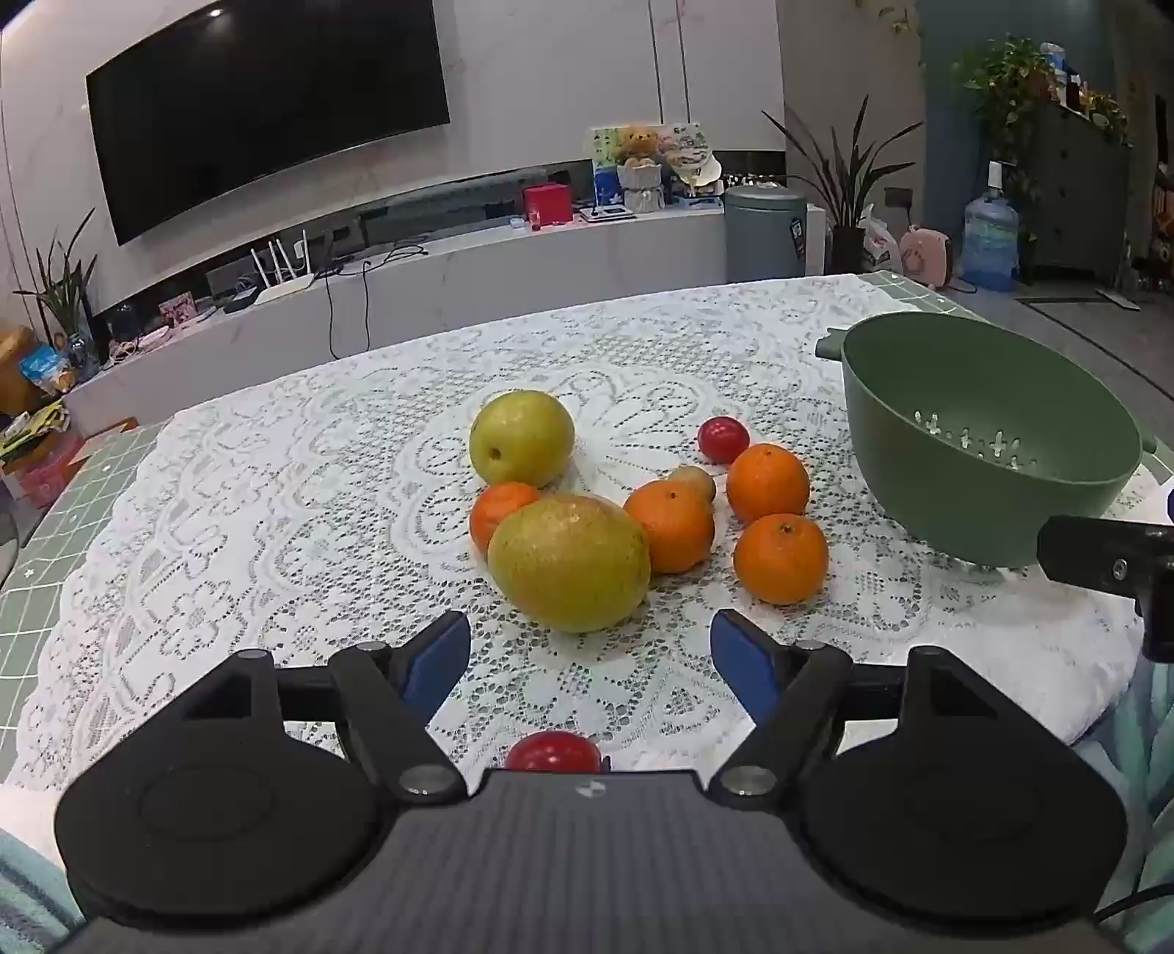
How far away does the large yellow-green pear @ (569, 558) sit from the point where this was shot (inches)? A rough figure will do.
8 in
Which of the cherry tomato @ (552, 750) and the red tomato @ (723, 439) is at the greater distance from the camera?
the red tomato
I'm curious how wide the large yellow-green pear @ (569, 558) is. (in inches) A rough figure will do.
3 in
